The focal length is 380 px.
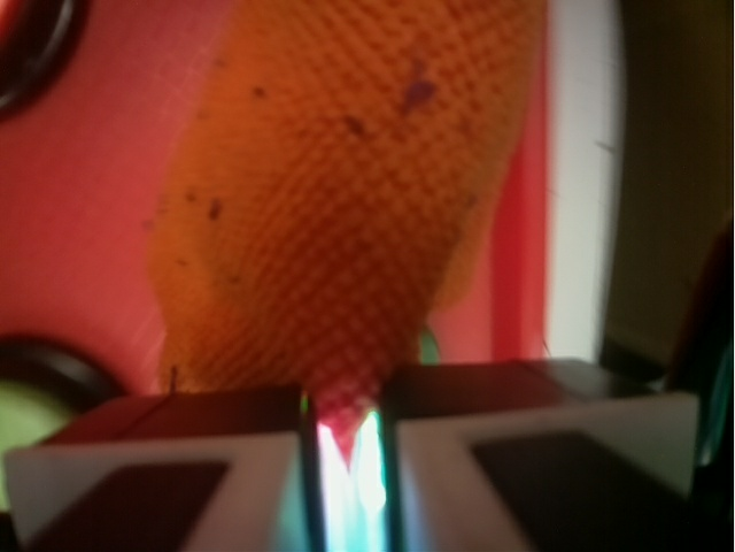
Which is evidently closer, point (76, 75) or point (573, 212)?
point (76, 75)

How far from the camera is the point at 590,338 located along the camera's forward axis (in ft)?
0.601

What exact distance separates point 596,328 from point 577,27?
13.6cm

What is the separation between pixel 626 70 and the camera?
0.147 metres

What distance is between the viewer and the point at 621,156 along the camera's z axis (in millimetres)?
159

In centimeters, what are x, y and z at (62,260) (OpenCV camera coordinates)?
(-11.5, -0.8, 14.5)

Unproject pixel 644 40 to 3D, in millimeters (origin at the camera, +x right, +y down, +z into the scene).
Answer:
(124, -101, 142)

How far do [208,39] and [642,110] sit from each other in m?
0.179

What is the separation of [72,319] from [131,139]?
0.078 metres

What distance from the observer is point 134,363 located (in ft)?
0.517

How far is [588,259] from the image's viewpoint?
0.172 metres

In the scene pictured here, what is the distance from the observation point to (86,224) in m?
0.142

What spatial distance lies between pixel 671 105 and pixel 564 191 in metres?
0.059

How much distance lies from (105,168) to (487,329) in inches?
6.82

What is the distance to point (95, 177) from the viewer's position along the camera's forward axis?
5.39 inches

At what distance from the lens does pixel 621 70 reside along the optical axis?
147 mm

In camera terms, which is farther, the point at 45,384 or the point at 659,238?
the point at 659,238

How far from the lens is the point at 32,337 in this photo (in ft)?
0.482

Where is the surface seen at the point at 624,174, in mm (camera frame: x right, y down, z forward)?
(123, -48, 161)

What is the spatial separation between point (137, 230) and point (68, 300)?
0.143ft
